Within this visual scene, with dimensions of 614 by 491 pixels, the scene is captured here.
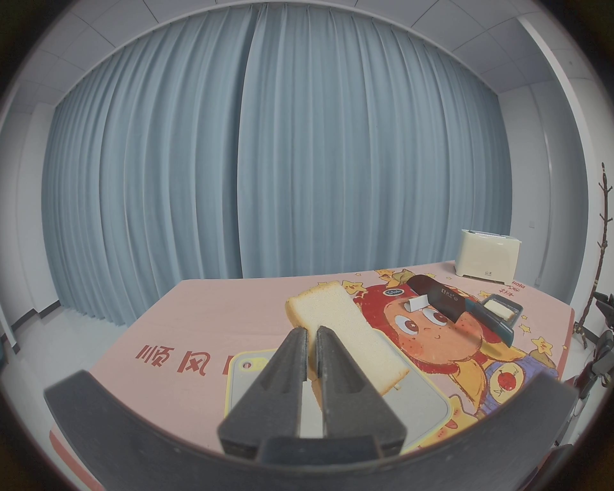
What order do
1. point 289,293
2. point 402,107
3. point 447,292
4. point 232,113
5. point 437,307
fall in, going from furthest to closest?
point 402,107
point 232,113
point 289,293
point 437,307
point 447,292

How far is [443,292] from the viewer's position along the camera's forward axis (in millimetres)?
282

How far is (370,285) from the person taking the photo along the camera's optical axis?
1.498 ft

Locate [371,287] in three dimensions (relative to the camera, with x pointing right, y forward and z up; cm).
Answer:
(18.2, 44.5, -11.7)

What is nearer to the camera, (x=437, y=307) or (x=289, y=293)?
(x=437, y=307)

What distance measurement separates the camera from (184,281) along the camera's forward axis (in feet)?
1.548

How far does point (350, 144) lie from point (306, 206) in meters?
0.476

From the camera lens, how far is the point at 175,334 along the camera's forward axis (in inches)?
9.50

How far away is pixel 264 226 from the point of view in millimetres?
961

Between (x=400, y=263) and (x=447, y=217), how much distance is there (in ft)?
1.946

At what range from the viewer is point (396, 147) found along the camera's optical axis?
931mm

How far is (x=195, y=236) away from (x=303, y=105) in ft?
3.354

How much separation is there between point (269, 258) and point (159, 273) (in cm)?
80.7

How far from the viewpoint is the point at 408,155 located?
980 millimetres

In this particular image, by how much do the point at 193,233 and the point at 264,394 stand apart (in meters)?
1.095

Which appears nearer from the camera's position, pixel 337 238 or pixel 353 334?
pixel 353 334

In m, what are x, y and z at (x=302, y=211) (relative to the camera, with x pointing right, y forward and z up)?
(-0.029, 0.976, 0.206)

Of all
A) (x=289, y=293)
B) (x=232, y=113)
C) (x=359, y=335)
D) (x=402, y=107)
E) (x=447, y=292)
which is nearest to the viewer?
(x=359, y=335)

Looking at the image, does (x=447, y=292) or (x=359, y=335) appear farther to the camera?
(x=447, y=292)

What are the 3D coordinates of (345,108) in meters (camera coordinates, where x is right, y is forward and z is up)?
(0.245, 0.854, 0.865)

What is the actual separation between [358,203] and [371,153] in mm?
338

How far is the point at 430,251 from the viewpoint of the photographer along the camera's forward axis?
1.158m

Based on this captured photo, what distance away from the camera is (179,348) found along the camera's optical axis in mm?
211
